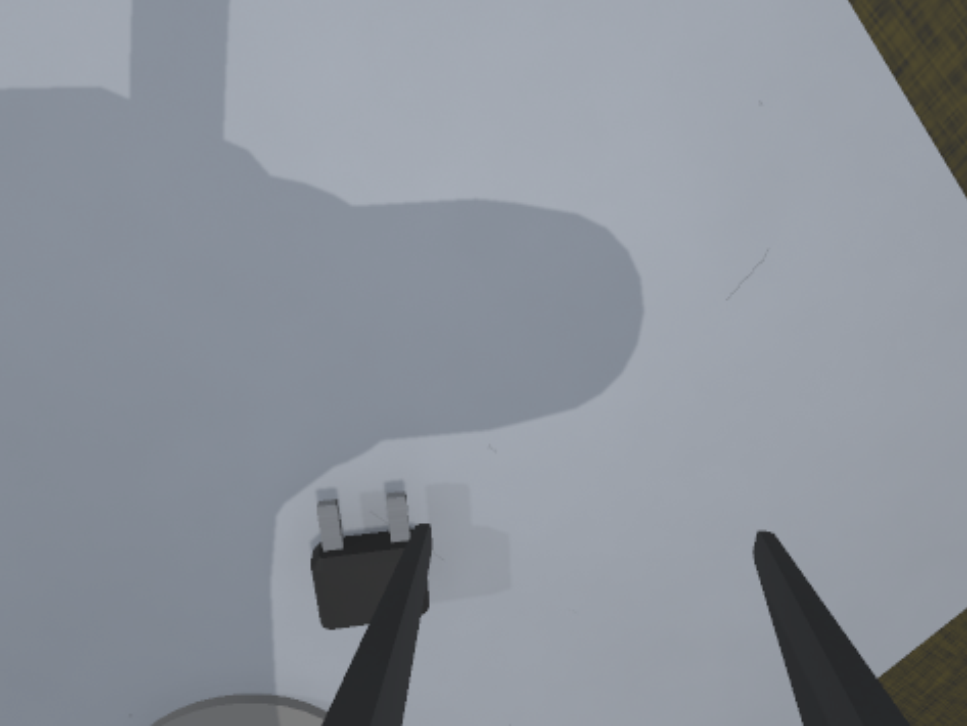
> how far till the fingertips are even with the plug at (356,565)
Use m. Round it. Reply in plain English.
The along-axis distance from the fingertips to the plug at (356,565) works out to 0.06m.
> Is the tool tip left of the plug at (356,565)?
No.
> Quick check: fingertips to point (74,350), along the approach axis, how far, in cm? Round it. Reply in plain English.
In the pointing direction, the distance still to close between the jaws and point (74,350) is 7cm.
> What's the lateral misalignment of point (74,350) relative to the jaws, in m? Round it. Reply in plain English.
Relative to the jaws, the side-to-side position of point (74,350) is 0.14m left.
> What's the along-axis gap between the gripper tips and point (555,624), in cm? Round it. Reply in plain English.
Along the gripper's pointing direction, point (555,624) lies ahead of the fingertips by 8cm.
